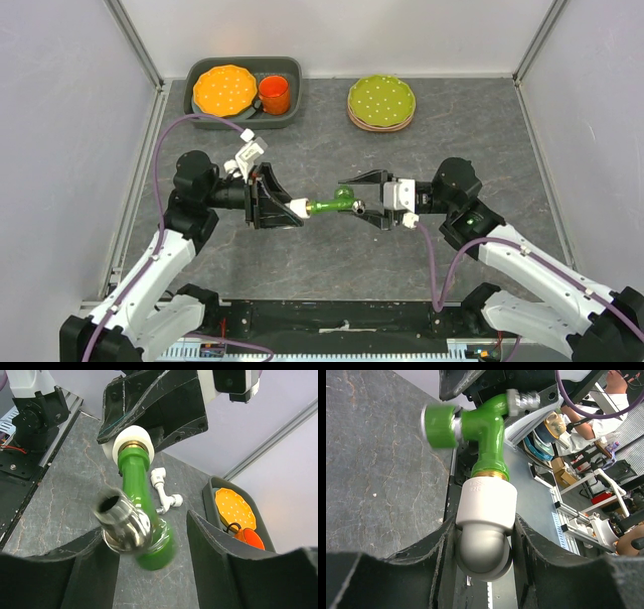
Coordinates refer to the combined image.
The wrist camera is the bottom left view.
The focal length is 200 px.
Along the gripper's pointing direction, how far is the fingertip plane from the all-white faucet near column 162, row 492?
11.5 inches
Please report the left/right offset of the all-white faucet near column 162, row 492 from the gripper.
Right 0.7 inches
